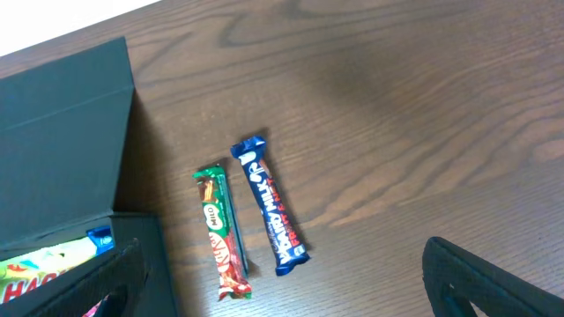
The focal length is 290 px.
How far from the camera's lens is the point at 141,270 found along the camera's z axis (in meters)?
0.096

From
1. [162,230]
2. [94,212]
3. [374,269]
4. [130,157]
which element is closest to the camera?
[94,212]

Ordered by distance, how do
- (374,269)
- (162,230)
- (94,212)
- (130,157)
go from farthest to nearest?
(130,157) > (162,230) > (374,269) > (94,212)

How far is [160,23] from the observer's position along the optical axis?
14.97 inches

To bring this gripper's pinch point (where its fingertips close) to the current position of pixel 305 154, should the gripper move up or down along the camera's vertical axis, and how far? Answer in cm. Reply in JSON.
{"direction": "up", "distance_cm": 3.8}

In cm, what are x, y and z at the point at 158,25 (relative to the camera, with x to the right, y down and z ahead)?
(-16.2, -17.6, 38.0)

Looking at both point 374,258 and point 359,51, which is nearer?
point 374,258

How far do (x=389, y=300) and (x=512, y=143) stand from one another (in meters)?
0.213

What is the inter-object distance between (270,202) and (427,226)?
167 mm

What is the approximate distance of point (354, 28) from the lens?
350 millimetres

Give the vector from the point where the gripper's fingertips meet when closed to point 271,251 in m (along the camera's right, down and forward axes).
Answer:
(-0.008, 0.068, 0.215)

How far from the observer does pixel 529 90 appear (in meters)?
0.314

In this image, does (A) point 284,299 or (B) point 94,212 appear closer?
(B) point 94,212

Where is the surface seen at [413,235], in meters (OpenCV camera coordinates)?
(0.141, 0.082, 0.298)

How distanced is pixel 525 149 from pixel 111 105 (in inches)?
18.79

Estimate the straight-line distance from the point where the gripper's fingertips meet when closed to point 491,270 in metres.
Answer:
0.058

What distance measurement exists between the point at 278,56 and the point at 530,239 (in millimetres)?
335

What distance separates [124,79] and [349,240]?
0.340 m

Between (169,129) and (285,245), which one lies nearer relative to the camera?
(285,245)

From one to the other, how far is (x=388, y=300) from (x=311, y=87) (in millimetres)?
246

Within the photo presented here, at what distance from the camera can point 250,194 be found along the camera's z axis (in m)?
0.324

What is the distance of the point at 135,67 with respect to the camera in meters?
0.371

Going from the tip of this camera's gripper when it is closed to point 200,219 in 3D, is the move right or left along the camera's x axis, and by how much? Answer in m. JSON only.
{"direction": "left", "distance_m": 0.089}

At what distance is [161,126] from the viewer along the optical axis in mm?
352

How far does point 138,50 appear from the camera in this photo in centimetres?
37.6

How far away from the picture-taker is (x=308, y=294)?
11.72 inches

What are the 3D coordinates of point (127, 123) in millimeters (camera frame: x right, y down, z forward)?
(-172, -38, 322)
